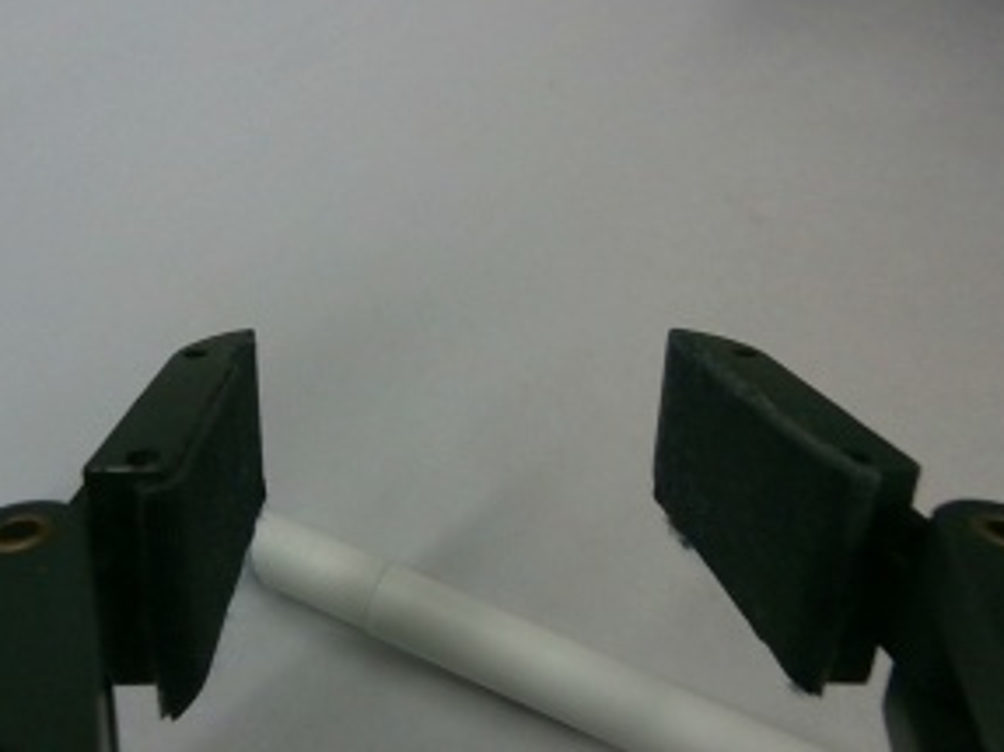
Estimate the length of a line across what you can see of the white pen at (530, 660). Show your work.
Actual size ≈ 1.3 cm
Edges: (513, 701), (545, 627)
Size in the image = √((545 − 513)² + (701 − 627)²) = 81 px
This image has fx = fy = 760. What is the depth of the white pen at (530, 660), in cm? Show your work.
Depth = focal length × actual size ÷ size in the image = 760 × 1.3 ÷ 81 = 12.2 cm
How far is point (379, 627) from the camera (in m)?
0.134
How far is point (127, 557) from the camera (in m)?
0.070
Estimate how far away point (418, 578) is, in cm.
13.6
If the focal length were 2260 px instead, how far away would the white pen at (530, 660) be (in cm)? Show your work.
Depth = focal length × actual size ÷ size in the image = 2260 × 1.3 ÷ 81 = 36.3 cm
